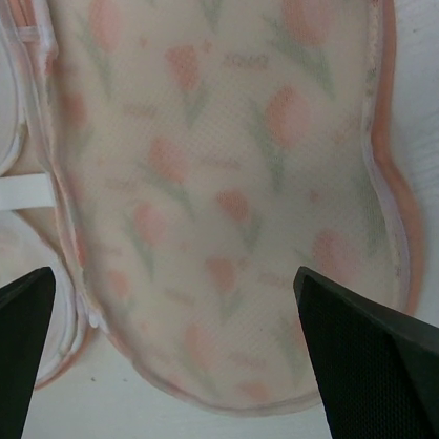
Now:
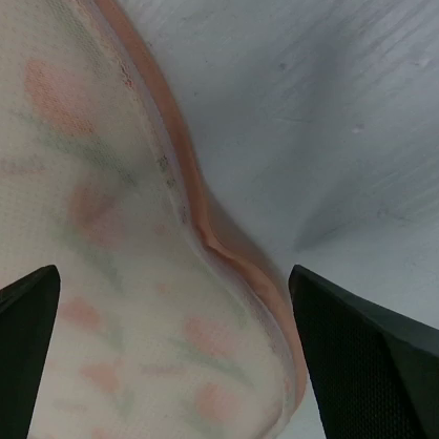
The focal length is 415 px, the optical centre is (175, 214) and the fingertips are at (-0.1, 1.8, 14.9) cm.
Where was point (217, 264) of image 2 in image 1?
[379, 176]
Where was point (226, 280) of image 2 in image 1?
[381, 194]
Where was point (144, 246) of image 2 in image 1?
[316, 151]
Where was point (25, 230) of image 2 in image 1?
[225, 115]
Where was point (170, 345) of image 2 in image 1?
[297, 255]
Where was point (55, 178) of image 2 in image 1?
[270, 76]
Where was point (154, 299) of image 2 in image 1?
[302, 207]
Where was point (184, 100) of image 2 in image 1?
[402, 35]
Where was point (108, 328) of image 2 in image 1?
[249, 225]
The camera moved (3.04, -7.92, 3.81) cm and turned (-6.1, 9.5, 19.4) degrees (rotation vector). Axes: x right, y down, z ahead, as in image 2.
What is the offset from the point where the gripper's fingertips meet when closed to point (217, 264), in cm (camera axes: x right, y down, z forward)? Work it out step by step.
Same point in image 1: (379, 176)
Lens distortion: small
Corrected for the turn = (379, 176) rotated by (6.1, -9.5, -19.4) degrees = (274, 83)
Parallax in y = 83 - 264 = -181 px
Pixels from centre = 83 - 214 = -131 px
Depth = (focal length * move down - pixels from centre * move ahead) / parallax = (415 * (-7.92) - (-131) * 3.81) / (-181) = (-3286.8 - (-499.11)) / (-181) = -2787.69 / (-181) = 15.4 cm
Right of the camera = (x - centre x) * depth / focal length = (217 - 175) * 15.4 / 415 = 1.6 cm
Down from the camera = (y - centre y) * depth / focal length = (264 - 214) * 15.4 / 415 = 1.9 cm
Offset = (right, down, depth) - fingertips = (1.6, 1.9, 15.4) - (-0.1, 1.8, 14.9) = (1.7, 0.1, 0.5) cm
Is that point where the fingertips would close? yes
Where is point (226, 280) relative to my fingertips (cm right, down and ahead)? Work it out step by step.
Same point in image 1: (381, 194)
Lens distortion: small
Corrected for the turn = (381, 194) rotated by (6.1, -9.5, -19.4) degrees = (281, 99)
Parallax in y = 99 - 280 = -181 px
Pixels from centre = 99 - 214 = -115 px
Depth = (focal length * move down - pixels from centre * move ahead) / parallax = (415 * (-7.92) - (-115) * 3.81) / (-181) = (-3286.8 - (-438.15)) / (-181) = -2848.65 / (-181) = 15.7 cm
Right of the camera = (x - centre x) * depth / focal length = (226 - 175) * 15.7 / 415 = 1.9 cm
Down from the camera = (y - centre y) * depth / focal length = (280 - 214) * 15.7 / 415 = 2.5 cm
Offset = (right, down, depth) - fingertips = (1.9, 2.5, 15.7) - (-0.1, 1.8, 14.9) = (2.0, 0.7, 0.8) cm
Is that point where the fingertips would close? maybe
